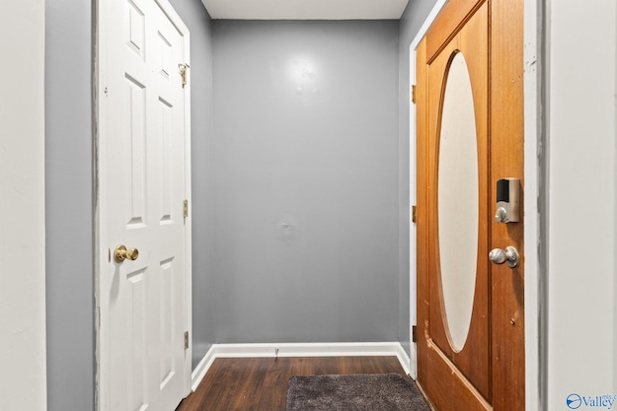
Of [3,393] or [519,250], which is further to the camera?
[519,250]

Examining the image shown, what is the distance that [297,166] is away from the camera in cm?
261

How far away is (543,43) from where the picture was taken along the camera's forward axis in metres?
0.96

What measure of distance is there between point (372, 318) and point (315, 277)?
520 mm

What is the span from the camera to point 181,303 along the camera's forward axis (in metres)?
1.97

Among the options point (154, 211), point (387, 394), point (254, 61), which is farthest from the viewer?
point (254, 61)

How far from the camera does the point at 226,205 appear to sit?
261 cm

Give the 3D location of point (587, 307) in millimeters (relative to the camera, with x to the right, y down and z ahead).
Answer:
(626, 228, 795)

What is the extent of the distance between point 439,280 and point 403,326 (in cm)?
81

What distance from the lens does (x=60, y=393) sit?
1.01 m

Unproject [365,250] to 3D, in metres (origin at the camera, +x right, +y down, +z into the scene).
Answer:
(0.42, 0.33, 2.61)

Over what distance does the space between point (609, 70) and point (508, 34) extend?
482mm

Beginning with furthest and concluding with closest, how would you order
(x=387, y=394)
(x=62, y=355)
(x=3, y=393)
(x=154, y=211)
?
(x=387, y=394)
(x=154, y=211)
(x=62, y=355)
(x=3, y=393)

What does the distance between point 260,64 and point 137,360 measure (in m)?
2.05

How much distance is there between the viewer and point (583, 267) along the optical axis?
818mm

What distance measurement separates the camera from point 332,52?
261 centimetres

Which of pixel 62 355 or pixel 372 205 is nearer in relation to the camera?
pixel 62 355

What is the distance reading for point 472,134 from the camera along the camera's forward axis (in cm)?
142

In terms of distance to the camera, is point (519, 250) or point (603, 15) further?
point (519, 250)

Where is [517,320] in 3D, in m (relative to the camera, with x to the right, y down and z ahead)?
(0.65, 0.36, 1.10)

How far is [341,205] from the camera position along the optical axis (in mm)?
2616

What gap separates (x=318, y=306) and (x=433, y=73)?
1.72m

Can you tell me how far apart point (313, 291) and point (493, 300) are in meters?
1.53
